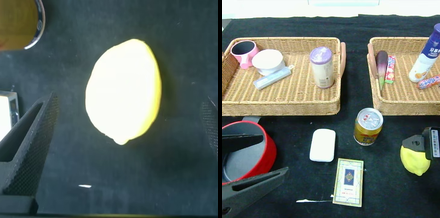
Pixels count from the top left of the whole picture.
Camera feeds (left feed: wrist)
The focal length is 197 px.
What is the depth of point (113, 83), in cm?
15.6
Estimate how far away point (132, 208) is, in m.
0.258
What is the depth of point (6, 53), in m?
0.201
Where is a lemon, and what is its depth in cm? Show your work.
Position in the image: (124, 91)
Edges: (104, 52), (145, 133)
Size in pixels = sqrt((145 - 104)^2 + (133 - 52)^2) = 91 px
Actual size ≈ 7.3 cm
Distance from the camera = focal length * actual size / size in pixels = 197 * 7.3 / 91 = 15.8 cm
